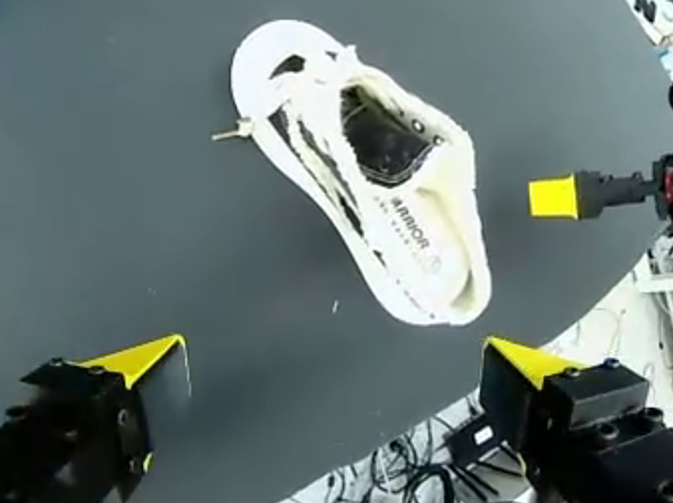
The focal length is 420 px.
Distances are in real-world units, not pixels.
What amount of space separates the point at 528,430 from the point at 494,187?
30.4 cm

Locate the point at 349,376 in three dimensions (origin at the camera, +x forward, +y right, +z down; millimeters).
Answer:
(308, 10, 95)

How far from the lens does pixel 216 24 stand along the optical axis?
0.31 metres

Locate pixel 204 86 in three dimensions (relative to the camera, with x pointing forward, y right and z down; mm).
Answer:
(302, -105, -128)

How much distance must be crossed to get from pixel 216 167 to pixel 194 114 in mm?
48

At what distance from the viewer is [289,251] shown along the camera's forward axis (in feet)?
1.01

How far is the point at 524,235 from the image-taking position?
358 mm

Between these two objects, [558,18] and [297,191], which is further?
[558,18]

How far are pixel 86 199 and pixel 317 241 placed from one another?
17.9 centimetres

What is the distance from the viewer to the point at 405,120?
244mm

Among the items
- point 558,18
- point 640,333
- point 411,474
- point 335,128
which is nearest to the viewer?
point 335,128

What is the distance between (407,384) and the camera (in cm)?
31.9

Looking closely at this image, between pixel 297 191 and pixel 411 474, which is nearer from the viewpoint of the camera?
pixel 297 191

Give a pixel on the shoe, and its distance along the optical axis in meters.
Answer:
(373, 193), 0.226 meters

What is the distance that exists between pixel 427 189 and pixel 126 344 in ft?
0.77

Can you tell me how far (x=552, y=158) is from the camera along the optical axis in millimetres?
377

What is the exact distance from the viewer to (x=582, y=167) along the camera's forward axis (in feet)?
1.27

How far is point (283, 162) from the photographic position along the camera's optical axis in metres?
0.30
